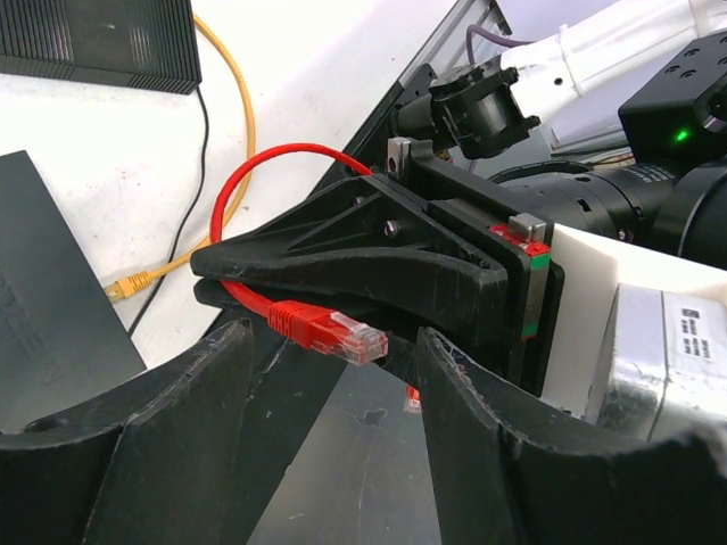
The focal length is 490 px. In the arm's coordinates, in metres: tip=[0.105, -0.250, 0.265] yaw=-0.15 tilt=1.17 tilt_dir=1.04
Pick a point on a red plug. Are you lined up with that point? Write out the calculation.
Red plug: pixel (320, 328)
Going straight down, the gripper lands at: (331, 333)
Gap right in the picture ≈ -0.008 m
Gap up in the picture ≈ 0.002 m
Picture right, in the arm's axes = (cos(yaw), sin(yaw)) = (cos(-0.15), sin(-0.15)) = (0.989, -0.149)
Picture up, in the arm's axes = (-sin(yaw), cos(yaw)) = (0.149, 0.989)
Move = gap right * picture right + gap up * picture up = -0.008 * (0.989, -0.149) + 0.002 * (0.149, 0.989) = (-0.008, 0.003) m
Target = tip + move = (0.105, -0.250) + (-0.008, 0.003) = (0.097, -0.247) m
Length of the move = sqrt((-0.008)^2 + 0.003^2) = 0.009 m
Lined up (within 0.02 m)? 0.009 < 0.02, so yes
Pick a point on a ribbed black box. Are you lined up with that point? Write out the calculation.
Ribbed black box: pixel (101, 41)
Going straight down, the gripper lands at: (331, 333)
Gap right in the picture ≈ -0.023 m
Gap up in the picture ≈ 0.199 m
Picture right, in the arm's axes = (cos(yaw), sin(yaw)) = (cos(-0.15), sin(-0.15)) = (0.989, -0.149)
Picture up, in the arm's axes = (-sin(yaw), cos(yaw)) = (0.149, 0.989)
Move = gap right * picture right + gap up * picture up = -0.023 * (0.989, -0.149) + 0.199 * (0.149, 0.989) = (0.007, 0.200) m
Target = tip + move = (0.105, -0.250) + (0.007, 0.200) = (0.112, -0.050) m
Length of the move = sqrt(0.007^2 + 0.200^2) = 0.200 m
Lined up (within 0.02 m)? 0.200 >= 0.02, so no
